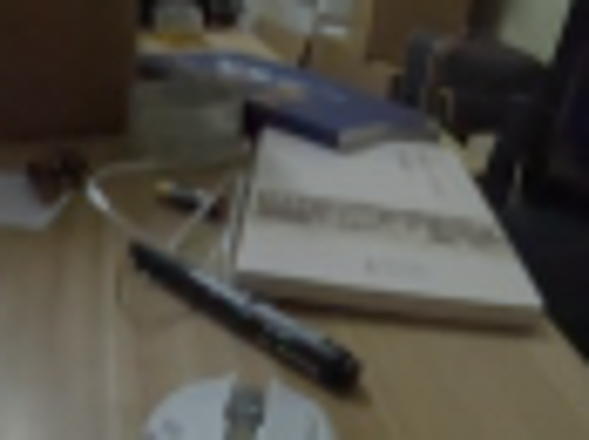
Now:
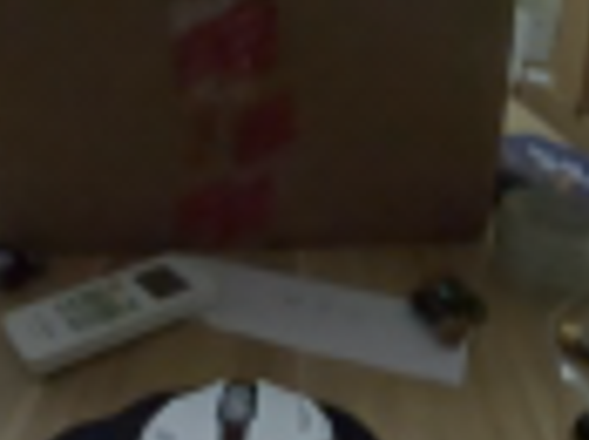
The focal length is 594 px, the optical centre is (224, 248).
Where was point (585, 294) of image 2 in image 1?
[214, 163]
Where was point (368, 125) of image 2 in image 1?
[3, 33]
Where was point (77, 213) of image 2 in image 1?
out of view
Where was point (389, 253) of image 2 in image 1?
[35, 146]
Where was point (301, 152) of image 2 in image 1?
out of view
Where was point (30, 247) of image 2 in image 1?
out of view
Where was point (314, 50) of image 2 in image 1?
out of view
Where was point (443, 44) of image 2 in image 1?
out of view
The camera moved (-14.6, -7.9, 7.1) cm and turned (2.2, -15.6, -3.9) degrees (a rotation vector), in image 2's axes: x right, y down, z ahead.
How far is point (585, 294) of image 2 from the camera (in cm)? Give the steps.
In image 1: (214, 163)
Lens distortion: too large to triangulate
Depth by eye ≈ 37.7 cm
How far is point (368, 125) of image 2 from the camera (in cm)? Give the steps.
In image 1: (3, 33)
Lens distortion: too large to triangulate
Depth by eye ≈ 40.7 cm
